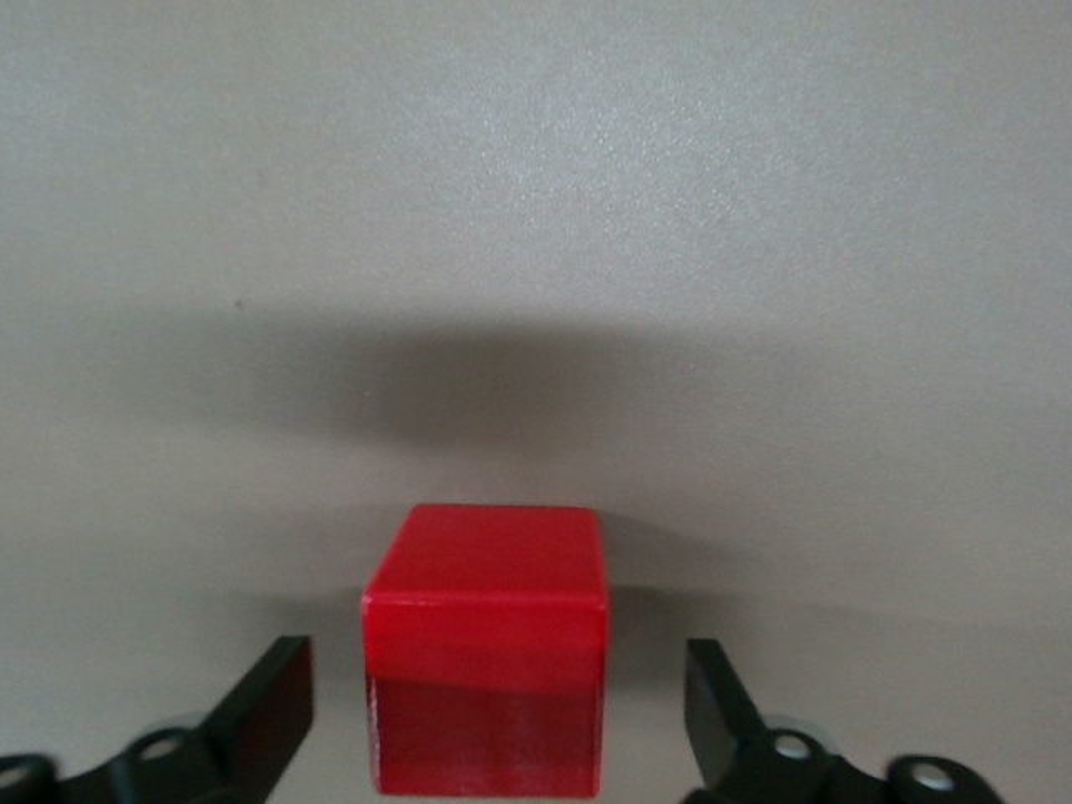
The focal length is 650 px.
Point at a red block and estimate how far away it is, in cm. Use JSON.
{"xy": [486, 598], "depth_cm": 12.9}
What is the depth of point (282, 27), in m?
0.15
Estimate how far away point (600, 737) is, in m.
0.14
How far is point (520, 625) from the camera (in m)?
0.13
